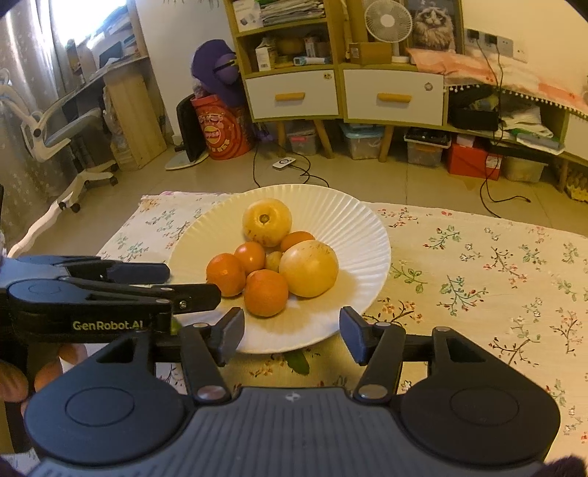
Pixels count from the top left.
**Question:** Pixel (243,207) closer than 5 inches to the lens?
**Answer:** No

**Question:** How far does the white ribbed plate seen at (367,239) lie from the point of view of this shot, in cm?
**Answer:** About 24.6 centimetres

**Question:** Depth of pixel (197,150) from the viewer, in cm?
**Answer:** About 129.0 centimetres

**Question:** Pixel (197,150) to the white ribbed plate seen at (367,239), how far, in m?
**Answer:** About 1.284 metres

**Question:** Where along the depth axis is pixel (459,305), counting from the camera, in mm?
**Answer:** About 208 millimetres

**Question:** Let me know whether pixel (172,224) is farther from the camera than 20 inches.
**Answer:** No

